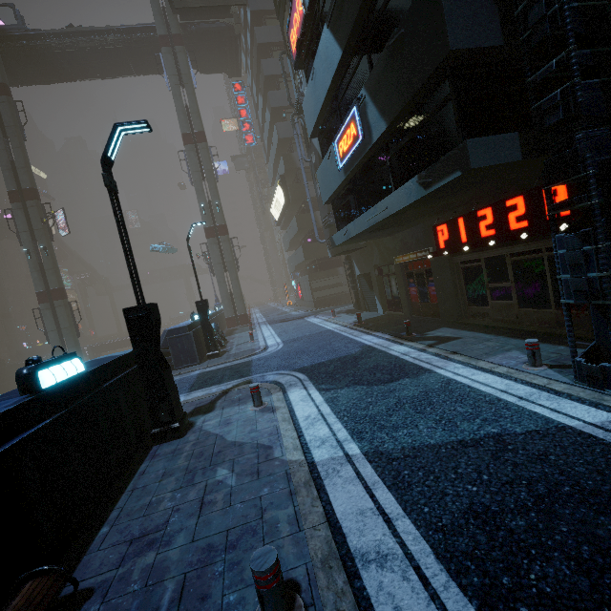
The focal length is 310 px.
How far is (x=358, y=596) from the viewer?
2656mm

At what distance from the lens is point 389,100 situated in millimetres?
7223

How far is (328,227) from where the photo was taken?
1842 centimetres

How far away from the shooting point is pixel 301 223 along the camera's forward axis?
1200 inches

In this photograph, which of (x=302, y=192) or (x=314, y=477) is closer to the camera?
(x=314, y=477)

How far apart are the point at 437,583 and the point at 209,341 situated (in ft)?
46.5

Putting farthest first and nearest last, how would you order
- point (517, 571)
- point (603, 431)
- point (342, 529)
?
1. point (603, 431)
2. point (342, 529)
3. point (517, 571)

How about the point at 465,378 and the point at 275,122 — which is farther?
the point at 275,122

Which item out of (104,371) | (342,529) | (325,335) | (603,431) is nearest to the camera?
(342,529)

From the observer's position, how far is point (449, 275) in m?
11.2

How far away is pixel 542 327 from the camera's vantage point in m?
8.30

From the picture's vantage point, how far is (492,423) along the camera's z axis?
4723 millimetres

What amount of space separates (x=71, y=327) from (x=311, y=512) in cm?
3228

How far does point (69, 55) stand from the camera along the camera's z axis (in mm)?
29578

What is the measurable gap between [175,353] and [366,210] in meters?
10.8

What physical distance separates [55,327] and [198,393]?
85.4 feet

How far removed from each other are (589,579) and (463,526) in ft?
3.08

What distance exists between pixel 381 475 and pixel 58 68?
45335mm

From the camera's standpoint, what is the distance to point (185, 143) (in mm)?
29078

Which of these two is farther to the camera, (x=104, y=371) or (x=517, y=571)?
(x=104, y=371)

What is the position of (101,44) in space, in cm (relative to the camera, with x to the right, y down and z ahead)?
(-1955, -2504, 2930)

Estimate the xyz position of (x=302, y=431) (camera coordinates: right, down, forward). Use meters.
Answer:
(-0.06, 2.42, 5.89)

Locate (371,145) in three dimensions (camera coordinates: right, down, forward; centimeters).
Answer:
(184, -444, 848)
